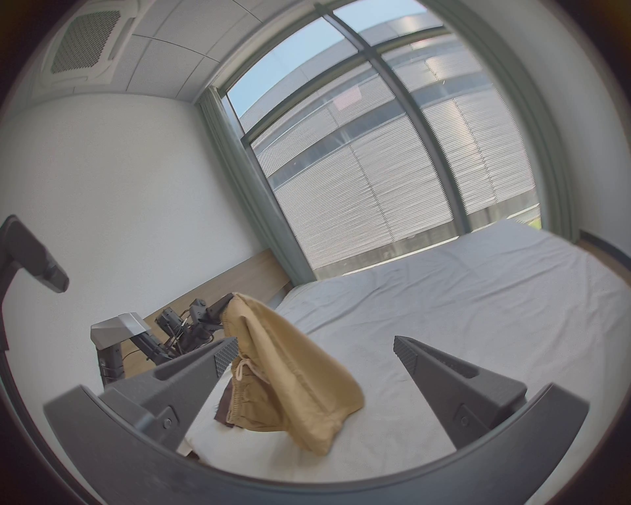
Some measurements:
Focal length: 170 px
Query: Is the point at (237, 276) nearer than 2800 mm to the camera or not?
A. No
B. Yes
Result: B
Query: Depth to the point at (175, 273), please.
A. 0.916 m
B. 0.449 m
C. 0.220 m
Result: A
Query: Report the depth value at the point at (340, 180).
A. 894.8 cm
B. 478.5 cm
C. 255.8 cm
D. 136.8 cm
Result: D
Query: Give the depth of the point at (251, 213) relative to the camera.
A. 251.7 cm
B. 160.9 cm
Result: B
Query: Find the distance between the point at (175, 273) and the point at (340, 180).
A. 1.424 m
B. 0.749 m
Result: A
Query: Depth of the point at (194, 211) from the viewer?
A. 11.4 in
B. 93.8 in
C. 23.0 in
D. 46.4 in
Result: D
